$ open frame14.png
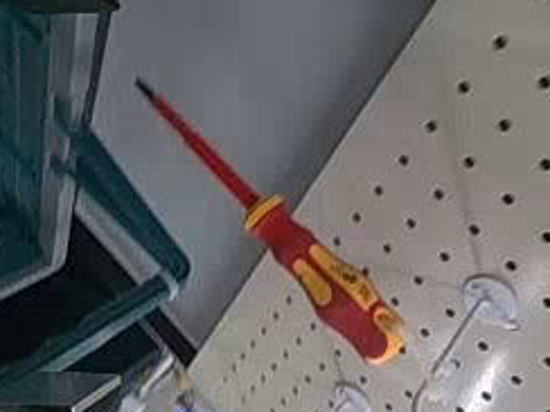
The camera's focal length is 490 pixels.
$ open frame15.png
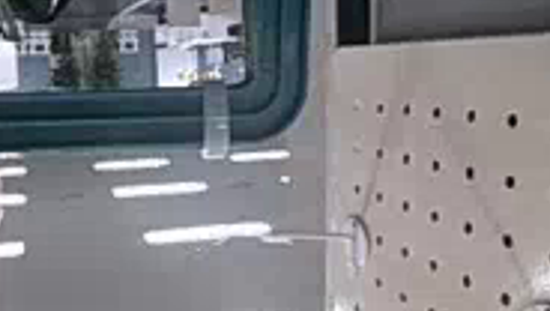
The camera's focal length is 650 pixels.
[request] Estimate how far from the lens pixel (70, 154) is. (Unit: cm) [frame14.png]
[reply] approx. 31.8 cm
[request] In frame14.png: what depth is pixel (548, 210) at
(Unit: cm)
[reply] approx. 23.1 cm
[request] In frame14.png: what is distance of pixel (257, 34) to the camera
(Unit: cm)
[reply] approx. 35.2 cm
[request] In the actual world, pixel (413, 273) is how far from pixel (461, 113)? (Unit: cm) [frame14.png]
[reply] approx. 11.3 cm
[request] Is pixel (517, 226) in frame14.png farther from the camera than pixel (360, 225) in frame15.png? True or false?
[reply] false
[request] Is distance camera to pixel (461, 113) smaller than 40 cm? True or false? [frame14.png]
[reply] true
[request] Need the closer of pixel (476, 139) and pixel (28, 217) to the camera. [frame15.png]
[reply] pixel (476, 139)
